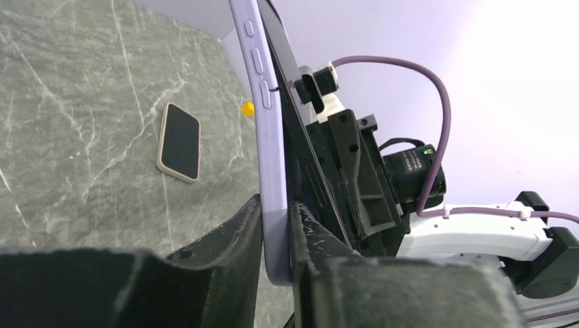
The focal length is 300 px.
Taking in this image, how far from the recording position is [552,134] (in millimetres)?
614

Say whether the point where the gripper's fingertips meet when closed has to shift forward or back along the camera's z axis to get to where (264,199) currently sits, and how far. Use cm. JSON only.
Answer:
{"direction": "back", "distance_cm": 2.2}

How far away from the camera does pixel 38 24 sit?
1.333 feet

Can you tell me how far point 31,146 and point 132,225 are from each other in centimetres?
14.0

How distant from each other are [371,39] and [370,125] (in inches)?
21.89

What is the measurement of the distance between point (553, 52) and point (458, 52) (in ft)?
0.566

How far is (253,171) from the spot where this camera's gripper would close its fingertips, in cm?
52.5

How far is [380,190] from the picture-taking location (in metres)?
0.227

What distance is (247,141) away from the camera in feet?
2.333

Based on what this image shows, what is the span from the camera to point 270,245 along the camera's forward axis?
124 millimetres

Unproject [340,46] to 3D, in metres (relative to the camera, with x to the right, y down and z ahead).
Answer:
(0.132, -0.304, 0.752)

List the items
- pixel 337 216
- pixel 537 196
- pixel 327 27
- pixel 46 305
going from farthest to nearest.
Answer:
pixel 327 27
pixel 537 196
pixel 337 216
pixel 46 305

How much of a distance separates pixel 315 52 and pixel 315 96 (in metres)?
0.566

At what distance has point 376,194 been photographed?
22.5 cm

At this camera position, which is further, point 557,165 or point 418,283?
point 557,165

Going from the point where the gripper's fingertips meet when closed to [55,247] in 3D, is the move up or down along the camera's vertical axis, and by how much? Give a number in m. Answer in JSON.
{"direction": "down", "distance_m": 0.065}

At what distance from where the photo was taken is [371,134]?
259 mm

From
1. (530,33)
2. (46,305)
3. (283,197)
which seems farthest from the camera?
(530,33)

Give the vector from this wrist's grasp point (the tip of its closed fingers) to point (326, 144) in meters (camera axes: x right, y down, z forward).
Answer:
(0.035, -0.034, 0.077)

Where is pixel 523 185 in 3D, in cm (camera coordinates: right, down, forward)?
(51.2, 4.3, 63.6)

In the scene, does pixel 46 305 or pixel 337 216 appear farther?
pixel 337 216

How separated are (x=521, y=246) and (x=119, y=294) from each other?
0.453 meters

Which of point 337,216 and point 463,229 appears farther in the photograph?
point 463,229

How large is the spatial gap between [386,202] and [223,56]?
2.446 ft

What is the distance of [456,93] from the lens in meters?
0.660

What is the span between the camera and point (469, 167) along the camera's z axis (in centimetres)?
67.1

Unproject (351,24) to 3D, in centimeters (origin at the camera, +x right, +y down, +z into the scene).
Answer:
(15.8, -35.4, 73.3)
